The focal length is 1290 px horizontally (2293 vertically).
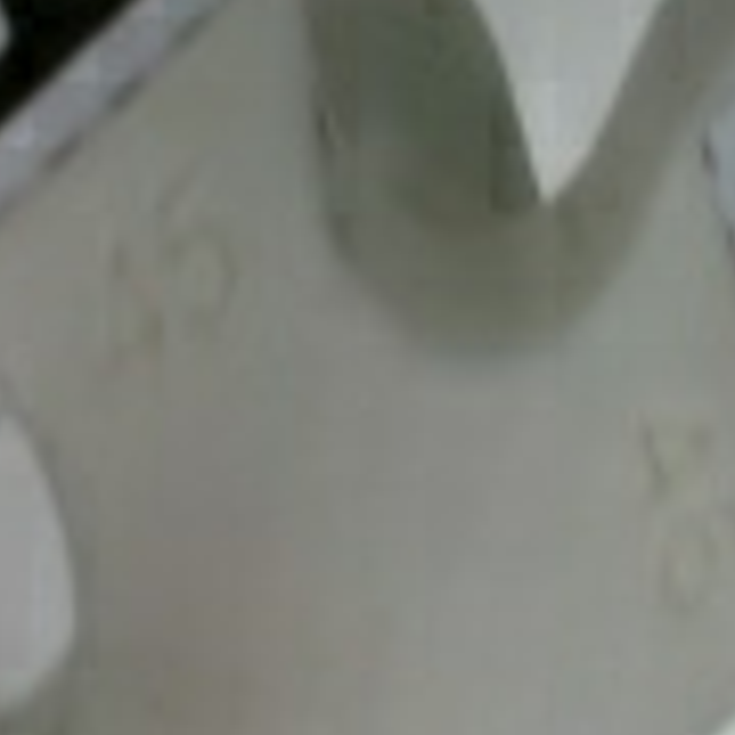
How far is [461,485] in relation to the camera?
0.085 meters

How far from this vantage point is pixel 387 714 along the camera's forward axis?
8.9cm

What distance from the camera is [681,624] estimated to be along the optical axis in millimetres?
89

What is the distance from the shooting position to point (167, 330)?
0.267ft

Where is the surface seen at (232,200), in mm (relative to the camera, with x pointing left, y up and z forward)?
(8, 6, 80)

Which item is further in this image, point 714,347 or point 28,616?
point 28,616

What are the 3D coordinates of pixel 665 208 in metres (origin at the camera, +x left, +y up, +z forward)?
(-0.019, 0.006, 0.082)

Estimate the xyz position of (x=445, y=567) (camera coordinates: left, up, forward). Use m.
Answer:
(-0.005, -0.007, 0.087)

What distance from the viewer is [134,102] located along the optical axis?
7.8 cm

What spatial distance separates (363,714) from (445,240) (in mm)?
19

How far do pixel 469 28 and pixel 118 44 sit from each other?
60 mm

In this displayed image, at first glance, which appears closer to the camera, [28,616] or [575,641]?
[575,641]

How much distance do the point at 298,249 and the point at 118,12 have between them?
14 mm

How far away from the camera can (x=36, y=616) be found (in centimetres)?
21.6

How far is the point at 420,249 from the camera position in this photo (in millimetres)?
88

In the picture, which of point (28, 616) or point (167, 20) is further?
point (28, 616)

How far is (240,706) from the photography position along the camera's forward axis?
88mm

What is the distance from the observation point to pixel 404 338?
8.3 centimetres

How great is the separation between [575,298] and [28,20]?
0.036 meters

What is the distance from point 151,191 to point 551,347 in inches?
1.03

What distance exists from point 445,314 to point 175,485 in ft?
0.060
